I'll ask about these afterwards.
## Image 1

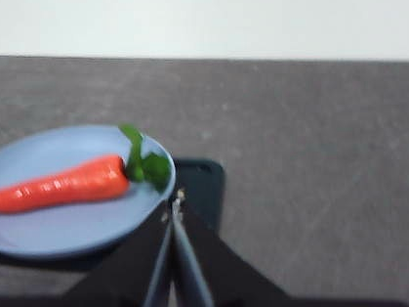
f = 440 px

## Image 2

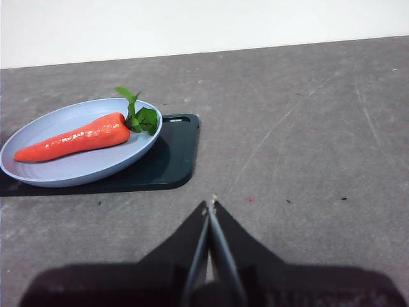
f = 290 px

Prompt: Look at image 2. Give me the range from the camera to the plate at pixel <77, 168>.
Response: 35.0 cm

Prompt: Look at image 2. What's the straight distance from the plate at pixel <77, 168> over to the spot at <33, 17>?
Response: 55.9 cm

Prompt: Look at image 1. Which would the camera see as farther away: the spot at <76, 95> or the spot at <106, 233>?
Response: The spot at <76, 95>

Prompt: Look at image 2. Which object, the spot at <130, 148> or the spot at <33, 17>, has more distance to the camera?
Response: The spot at <33, 17>

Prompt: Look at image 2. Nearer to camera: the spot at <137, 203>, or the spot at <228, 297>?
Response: The spot at <228, 297>

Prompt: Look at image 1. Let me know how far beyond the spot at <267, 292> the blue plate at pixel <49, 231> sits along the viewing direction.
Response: 29.8 cm

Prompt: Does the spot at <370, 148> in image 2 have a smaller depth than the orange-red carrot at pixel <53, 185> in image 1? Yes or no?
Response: Yes

